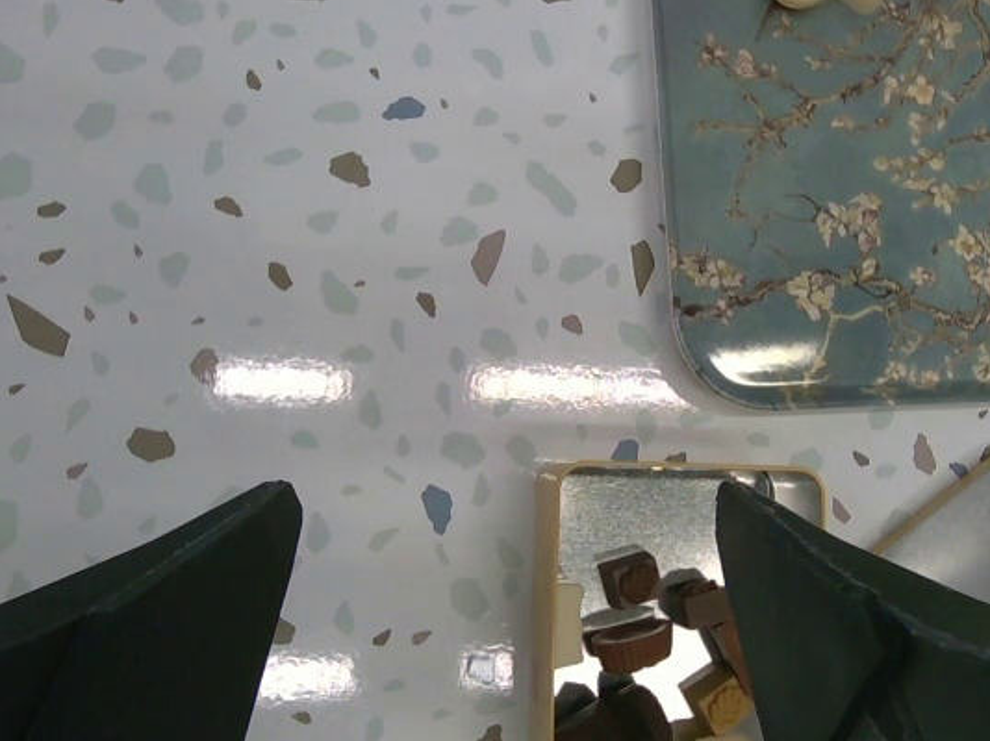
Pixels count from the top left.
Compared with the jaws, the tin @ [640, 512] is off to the right.
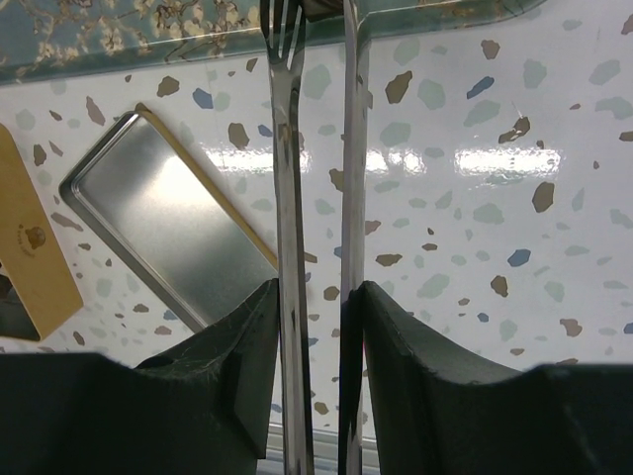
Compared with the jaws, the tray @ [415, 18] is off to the right.
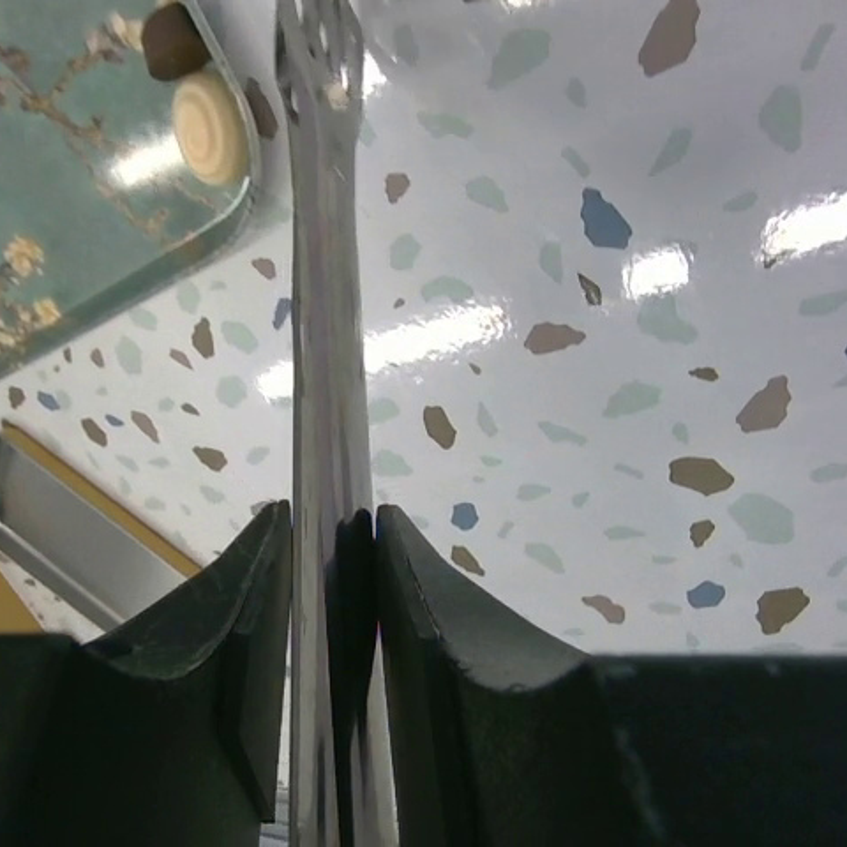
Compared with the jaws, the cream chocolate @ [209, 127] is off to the left.
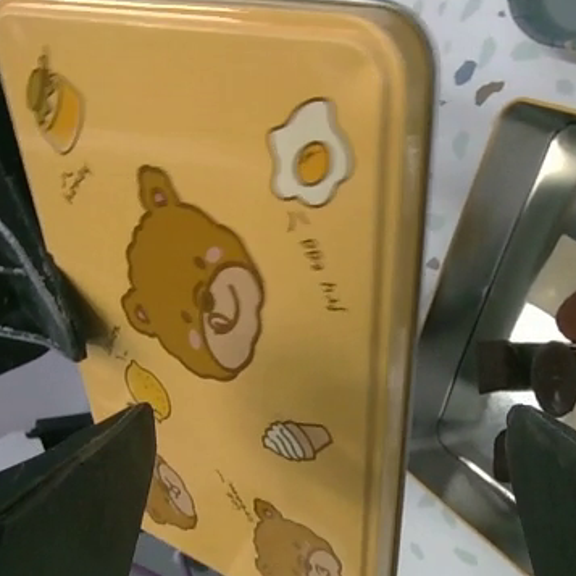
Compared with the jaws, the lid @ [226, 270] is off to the left.
